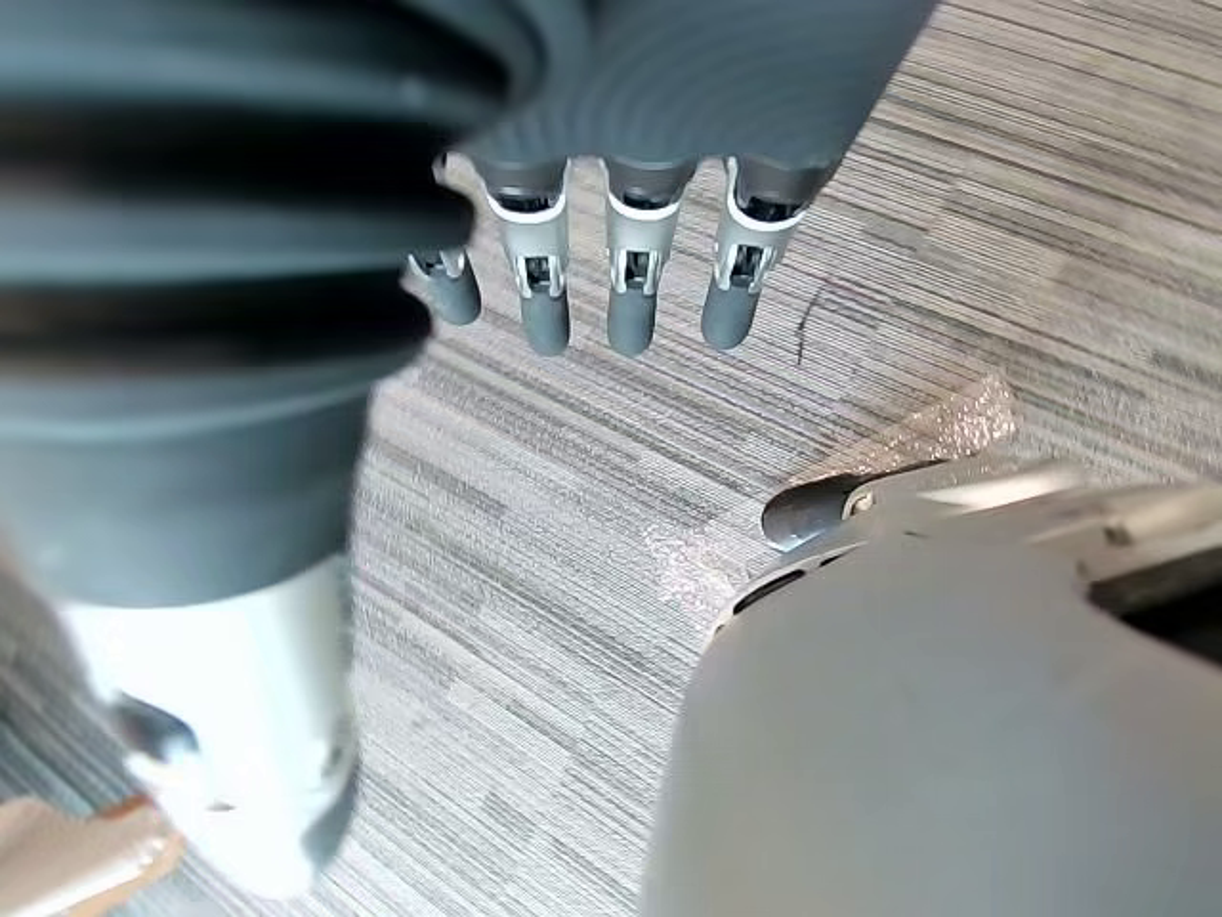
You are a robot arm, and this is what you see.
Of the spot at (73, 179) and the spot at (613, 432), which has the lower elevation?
spot at (613, 432)
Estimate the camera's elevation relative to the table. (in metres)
0.598
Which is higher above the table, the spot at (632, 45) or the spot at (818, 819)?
spot at (632, 45)
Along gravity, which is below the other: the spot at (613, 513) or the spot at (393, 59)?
spot at (613, 513)
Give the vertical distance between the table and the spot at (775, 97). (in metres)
0.532
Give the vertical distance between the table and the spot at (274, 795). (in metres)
0.509
